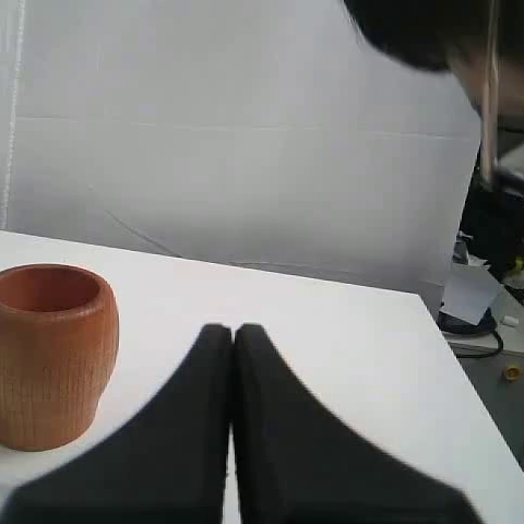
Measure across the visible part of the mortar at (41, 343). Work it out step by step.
Actual size ≈ 13.4 cm
Endpoints: (41, 264), (41, 450)
Size in pixels = 450 − 264 = 186 px
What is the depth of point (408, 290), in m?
0.819
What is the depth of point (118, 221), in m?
0.831
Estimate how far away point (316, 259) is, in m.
0.821
